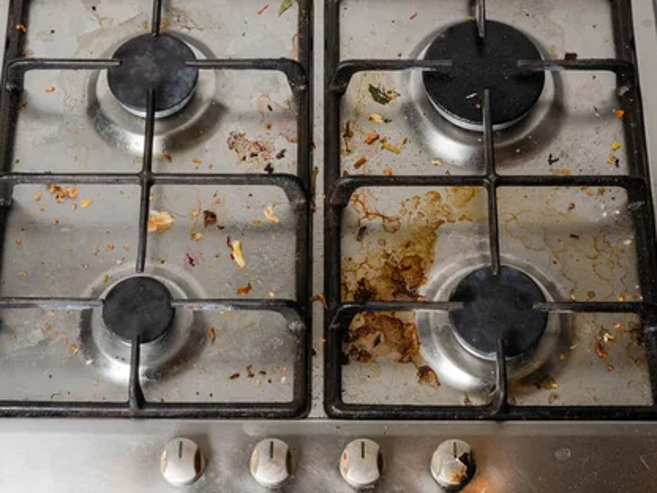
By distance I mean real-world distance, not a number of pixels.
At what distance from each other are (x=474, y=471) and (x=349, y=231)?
0.81 feet

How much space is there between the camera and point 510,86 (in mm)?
876

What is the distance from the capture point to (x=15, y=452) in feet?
2.56

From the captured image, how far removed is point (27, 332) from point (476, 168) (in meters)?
0.45

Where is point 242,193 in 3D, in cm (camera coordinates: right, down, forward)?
(-8, -5, 88)

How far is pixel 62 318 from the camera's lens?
83 cm

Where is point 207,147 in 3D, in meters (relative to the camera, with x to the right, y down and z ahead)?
(-0.12, -0.10, 0.89)

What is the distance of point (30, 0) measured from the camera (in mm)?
949

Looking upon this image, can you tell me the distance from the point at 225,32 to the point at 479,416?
18.5 inches

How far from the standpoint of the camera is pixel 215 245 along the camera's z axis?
0.86m

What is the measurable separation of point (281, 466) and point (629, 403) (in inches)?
12.4

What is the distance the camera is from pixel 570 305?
0.78m

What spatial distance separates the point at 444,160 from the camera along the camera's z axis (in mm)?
891

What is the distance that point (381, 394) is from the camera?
0.81 m

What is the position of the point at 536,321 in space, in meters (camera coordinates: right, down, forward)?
(0.18, 0.06, 0.79)

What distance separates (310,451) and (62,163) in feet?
1.22

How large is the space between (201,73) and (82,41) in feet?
0.44

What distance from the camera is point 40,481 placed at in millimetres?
771
